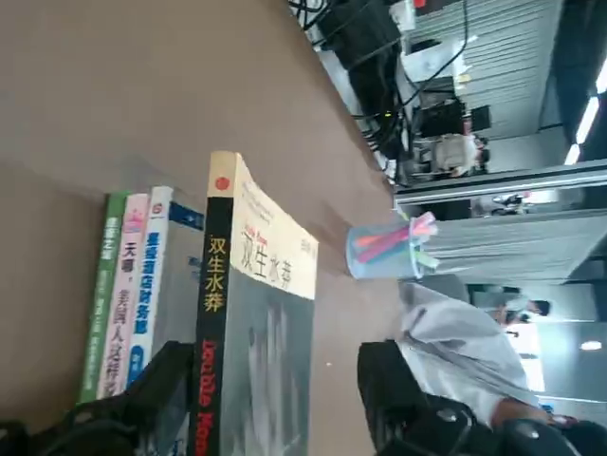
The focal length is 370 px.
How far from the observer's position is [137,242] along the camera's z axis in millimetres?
189

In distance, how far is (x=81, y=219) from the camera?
190mm

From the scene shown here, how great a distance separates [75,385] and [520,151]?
6318 millimetres

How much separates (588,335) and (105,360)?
270.13 inches

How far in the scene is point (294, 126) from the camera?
0.427 m

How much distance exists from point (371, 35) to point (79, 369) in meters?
0.598

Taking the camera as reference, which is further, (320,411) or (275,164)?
(320,411)

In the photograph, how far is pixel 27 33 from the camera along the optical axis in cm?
17.4

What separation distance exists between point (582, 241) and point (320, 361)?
214.02 inches

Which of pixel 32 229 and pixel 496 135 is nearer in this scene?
pixel 32 229

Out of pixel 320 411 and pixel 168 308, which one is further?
pixel 320 411

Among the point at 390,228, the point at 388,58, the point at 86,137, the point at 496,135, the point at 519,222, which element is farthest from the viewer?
the point at 496,135

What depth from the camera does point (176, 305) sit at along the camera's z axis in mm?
185

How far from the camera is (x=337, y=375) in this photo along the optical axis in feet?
1.562

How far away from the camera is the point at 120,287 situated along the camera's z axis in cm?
18.7

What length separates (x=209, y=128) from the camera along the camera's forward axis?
0.288m

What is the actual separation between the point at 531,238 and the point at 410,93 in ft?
15.801

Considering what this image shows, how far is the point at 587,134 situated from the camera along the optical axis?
4.864 metres

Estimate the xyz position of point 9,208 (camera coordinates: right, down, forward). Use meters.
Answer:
(-0.131, -0.010, 0.161)

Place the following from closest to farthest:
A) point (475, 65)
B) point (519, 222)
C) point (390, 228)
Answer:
point (390, 228)
point (519, 222)
point (475, 65)

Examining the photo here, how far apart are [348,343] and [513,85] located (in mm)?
6239

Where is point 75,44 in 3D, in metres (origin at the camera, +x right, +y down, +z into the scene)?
(-0.124, -0.100, 0.195)

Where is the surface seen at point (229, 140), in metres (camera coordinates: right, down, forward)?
(-0.065, -0.078, 0.310)
